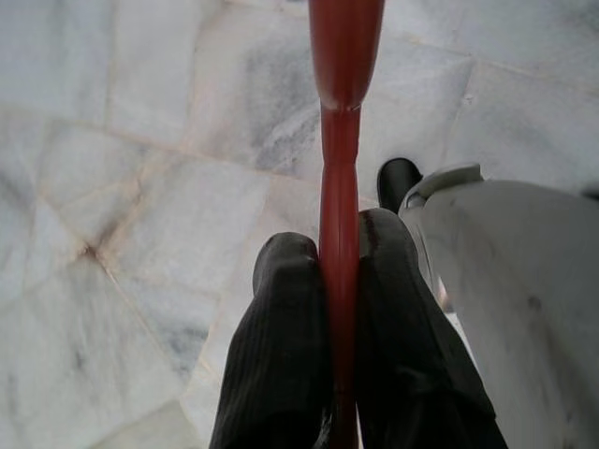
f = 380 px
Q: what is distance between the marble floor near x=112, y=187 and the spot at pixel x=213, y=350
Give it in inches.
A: 14.0 in
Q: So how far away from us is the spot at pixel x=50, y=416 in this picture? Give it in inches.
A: 30.7 in
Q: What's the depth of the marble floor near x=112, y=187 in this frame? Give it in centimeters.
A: 69.9 cm
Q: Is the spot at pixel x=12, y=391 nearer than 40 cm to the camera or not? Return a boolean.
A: false
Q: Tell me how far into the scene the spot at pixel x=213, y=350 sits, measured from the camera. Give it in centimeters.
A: 69.7 cm
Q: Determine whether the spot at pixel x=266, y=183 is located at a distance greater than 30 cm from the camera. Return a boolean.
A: true
